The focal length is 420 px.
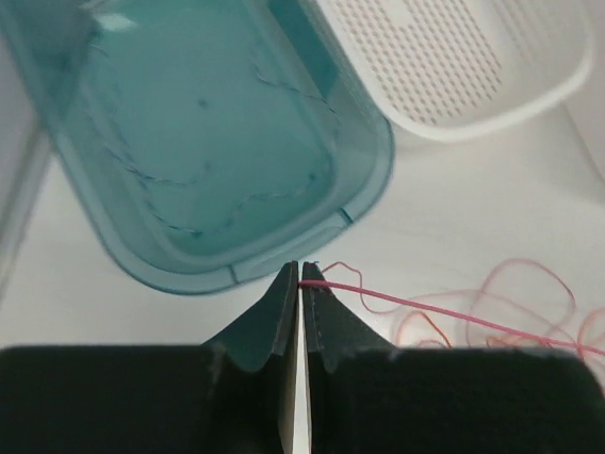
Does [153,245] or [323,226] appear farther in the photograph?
[153,245]

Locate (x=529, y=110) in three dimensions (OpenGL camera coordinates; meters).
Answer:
(0.201, 0.103, -0.363)

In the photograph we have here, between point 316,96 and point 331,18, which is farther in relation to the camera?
point 316,96

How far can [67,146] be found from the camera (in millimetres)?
323

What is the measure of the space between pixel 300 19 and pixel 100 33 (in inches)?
8.32

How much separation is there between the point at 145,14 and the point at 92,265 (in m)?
0.268

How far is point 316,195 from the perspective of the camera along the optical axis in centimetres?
42.0

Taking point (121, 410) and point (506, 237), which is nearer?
point (121, 410)

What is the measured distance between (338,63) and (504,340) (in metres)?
0.311

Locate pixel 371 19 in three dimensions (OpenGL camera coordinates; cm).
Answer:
(7.6, 23.0, -45.9)

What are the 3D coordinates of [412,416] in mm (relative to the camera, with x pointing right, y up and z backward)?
(8, -14, -31)

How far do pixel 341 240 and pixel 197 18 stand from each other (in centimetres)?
28.2

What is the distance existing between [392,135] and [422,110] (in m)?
0.116

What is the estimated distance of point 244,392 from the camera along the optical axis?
0.144 ft

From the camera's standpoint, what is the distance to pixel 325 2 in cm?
36.0

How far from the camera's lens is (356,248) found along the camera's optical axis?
1.358 feet

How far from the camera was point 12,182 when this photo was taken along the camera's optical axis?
406mm

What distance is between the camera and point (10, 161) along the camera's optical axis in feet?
1.337

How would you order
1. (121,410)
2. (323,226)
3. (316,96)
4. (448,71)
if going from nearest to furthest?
(121,410) < (323,226) < (316,96) < (448,71)

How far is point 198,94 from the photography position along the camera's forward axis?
427 millimetres

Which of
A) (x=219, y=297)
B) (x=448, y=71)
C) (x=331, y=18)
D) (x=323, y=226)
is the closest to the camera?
(x=323, y=226)

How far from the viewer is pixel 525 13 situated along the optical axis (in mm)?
437

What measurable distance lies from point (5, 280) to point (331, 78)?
351 millimetres
